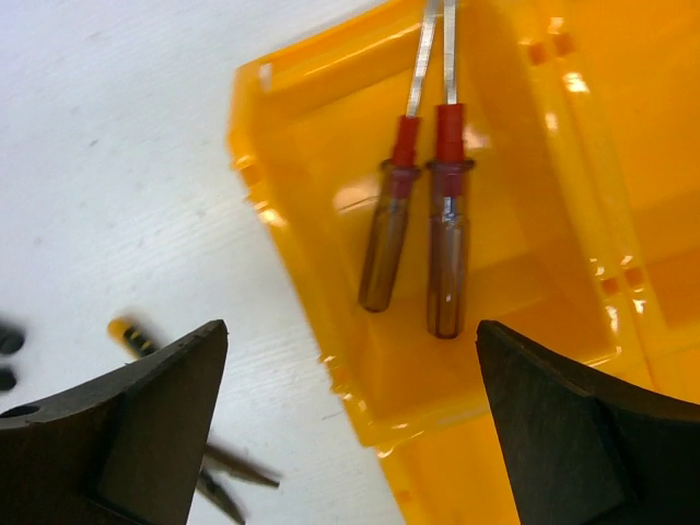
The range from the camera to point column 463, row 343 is 22 centimeters.
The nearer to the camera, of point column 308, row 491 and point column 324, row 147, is point column 324, row 147.
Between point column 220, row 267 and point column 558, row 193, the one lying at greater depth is point column 220, row 267.
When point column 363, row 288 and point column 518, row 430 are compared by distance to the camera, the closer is point column 518, row 430.
